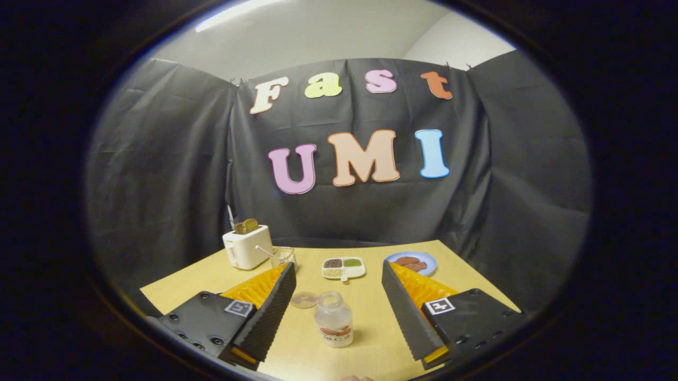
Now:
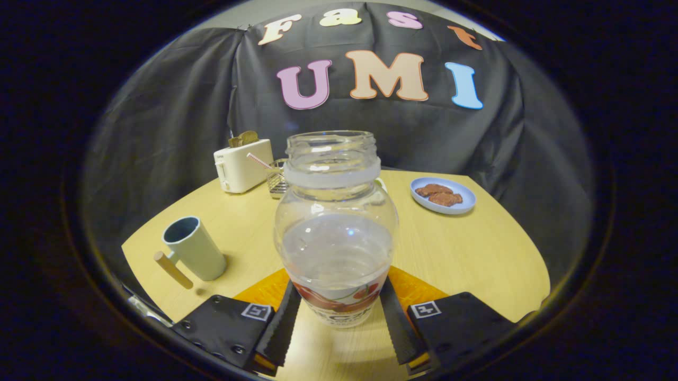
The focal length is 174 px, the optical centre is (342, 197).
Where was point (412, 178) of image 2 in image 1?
[387, 254]
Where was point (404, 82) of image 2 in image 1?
[378, 164]
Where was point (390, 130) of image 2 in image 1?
[368, 211]
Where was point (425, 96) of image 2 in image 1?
[396, 175]
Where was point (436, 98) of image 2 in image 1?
[407, 175]
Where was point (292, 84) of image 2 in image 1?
[283, 168]
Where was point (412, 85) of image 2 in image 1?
[385, 166]
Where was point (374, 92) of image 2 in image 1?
[353, 178]
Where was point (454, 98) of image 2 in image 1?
[423, 171]
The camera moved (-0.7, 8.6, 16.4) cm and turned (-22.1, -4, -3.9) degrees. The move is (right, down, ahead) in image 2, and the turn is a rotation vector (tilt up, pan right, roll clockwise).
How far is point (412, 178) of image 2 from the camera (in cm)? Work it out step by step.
In image 1: (387, 254)
Lens distortion: too large to triangulate
Depth by eye ≈ 56.7 cm
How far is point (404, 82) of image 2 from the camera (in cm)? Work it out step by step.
In image 1: (378, 164)
Lens distortion: too large to triangulate
Depth by eye ≈ 54.5 cm
